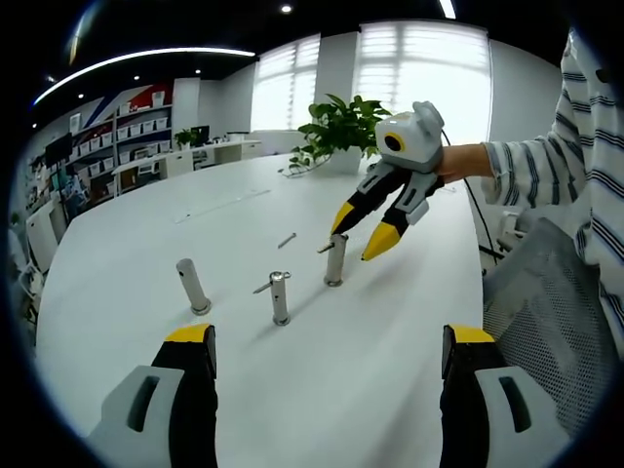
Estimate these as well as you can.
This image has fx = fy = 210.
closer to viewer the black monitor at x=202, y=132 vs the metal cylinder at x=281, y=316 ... the metal cylinder
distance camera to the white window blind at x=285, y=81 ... 281.8 cm
